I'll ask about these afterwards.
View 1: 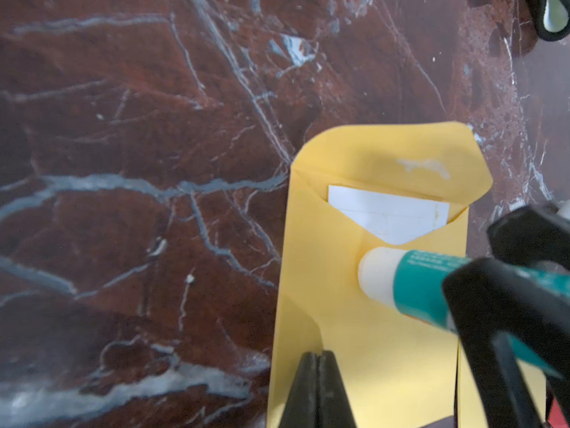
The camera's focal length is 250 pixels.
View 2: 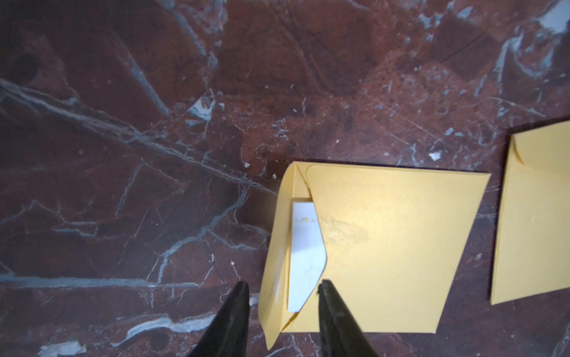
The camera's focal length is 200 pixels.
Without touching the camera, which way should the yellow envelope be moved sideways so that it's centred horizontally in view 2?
left
